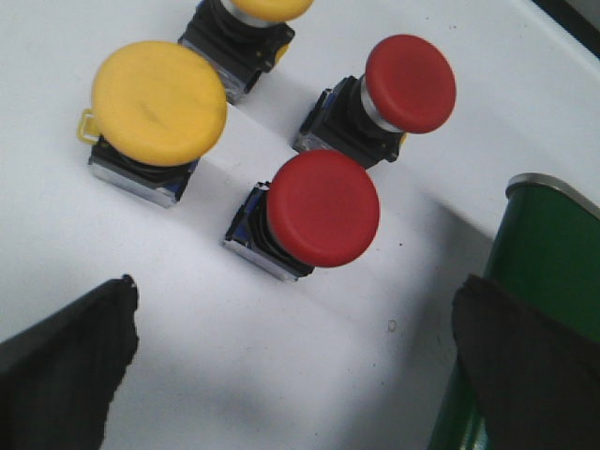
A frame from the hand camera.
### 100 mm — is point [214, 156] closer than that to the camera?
no

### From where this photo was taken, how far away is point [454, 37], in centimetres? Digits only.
29

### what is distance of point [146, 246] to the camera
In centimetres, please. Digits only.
19

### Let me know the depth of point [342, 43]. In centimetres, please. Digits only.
25

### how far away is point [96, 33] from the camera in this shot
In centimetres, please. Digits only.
20

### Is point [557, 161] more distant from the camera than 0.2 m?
yes

